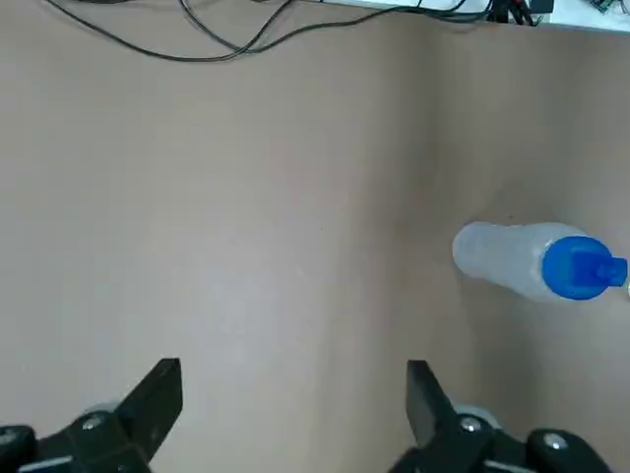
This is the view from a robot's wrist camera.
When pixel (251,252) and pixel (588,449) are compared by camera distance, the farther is pixel (251,252).
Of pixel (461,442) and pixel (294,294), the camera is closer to pixel (461,442).
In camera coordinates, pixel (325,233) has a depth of 60.9 cm.
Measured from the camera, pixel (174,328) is 61.6 cm away.
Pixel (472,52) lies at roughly 59.5 cm from the camera.
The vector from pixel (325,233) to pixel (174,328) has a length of 28.8 cm.
